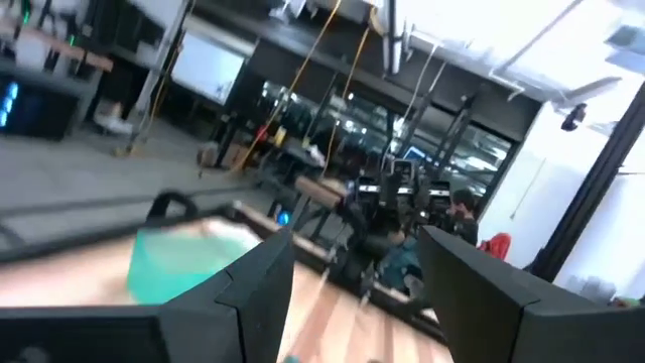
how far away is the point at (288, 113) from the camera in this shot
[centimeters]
457.9 centimeters.
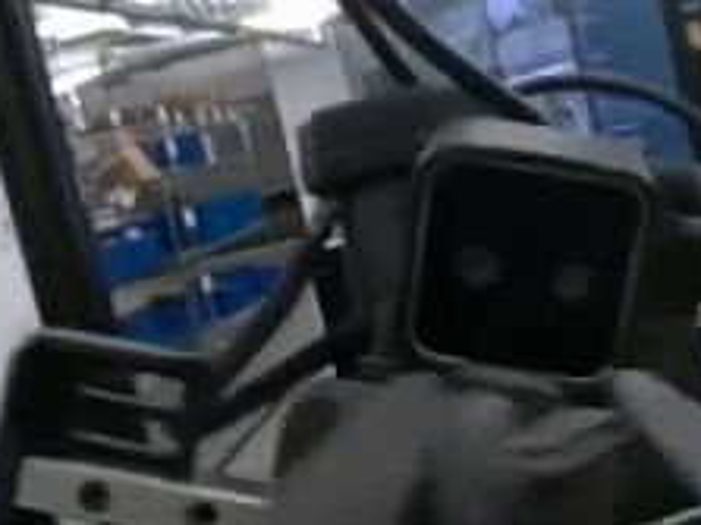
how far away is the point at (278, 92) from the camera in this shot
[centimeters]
595.9 centimeters.
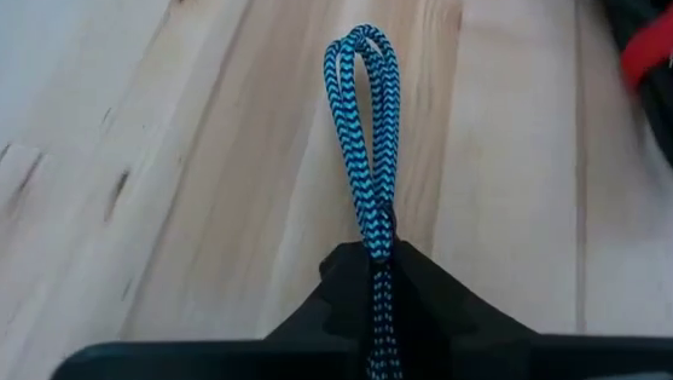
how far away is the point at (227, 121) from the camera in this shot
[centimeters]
12.5 centimeters.
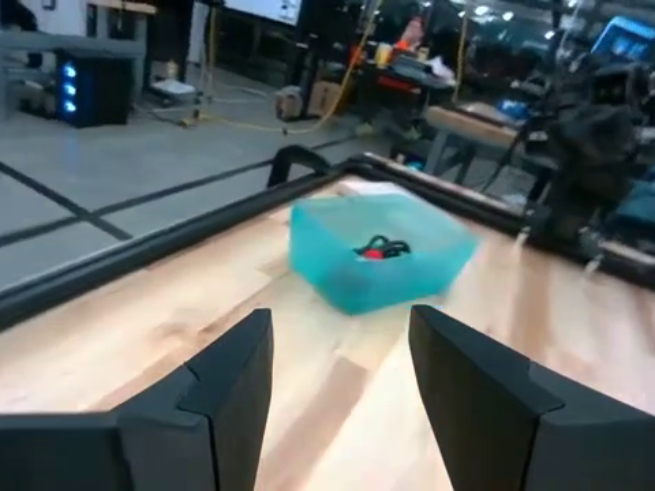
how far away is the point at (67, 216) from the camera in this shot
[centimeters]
198.8 centimeters.
